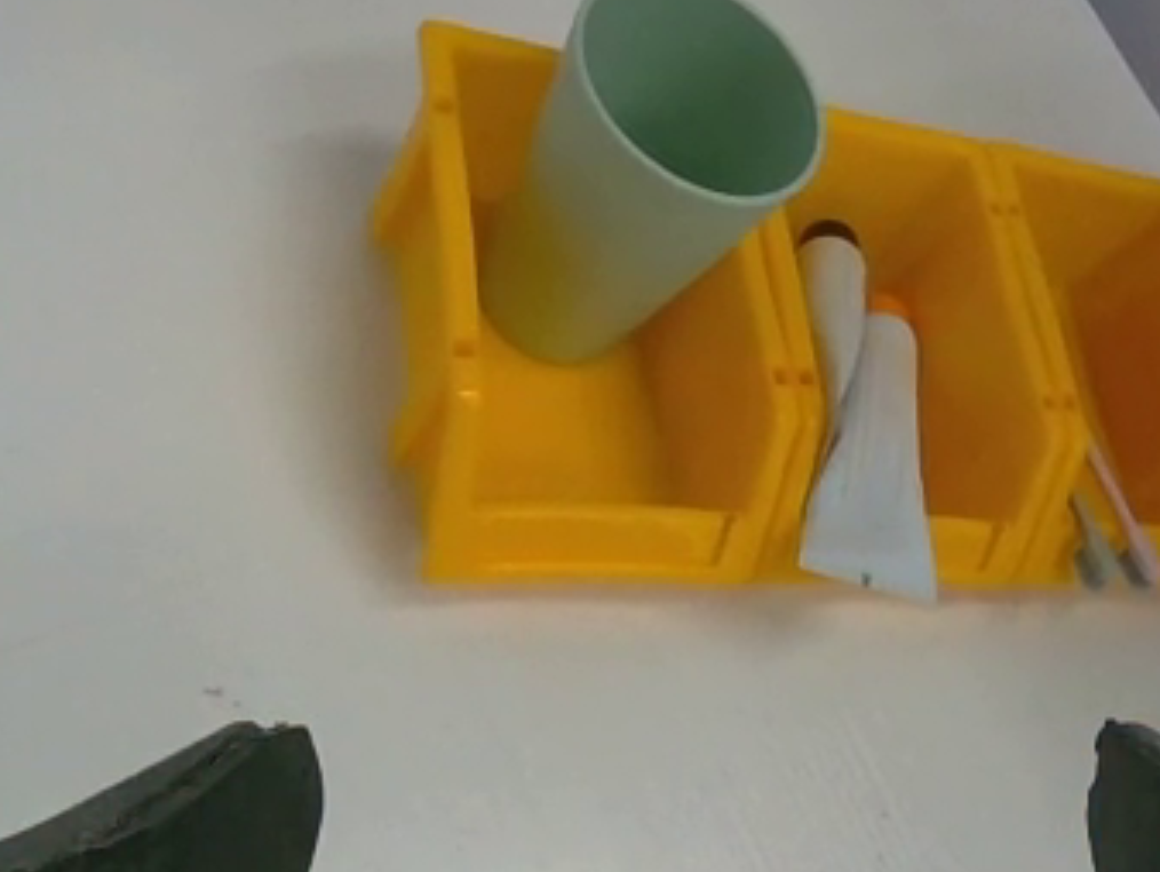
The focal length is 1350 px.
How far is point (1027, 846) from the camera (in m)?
0.531
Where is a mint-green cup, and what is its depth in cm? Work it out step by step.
Location: (677, 128)
Opposite edges: (536, 135), (756, 223)
Size in the image = √((756 − 536)² + (223 − 135)²) = 237 px
True size ≈ 7.4 cm
Depth = focal length × true size / size in the image = 1350 × 7.4 / 237 = 42.2 cm
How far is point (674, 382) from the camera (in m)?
0.508
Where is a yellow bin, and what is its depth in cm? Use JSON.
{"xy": [1113, 248], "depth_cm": 63.1}
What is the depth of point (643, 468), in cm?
50.7
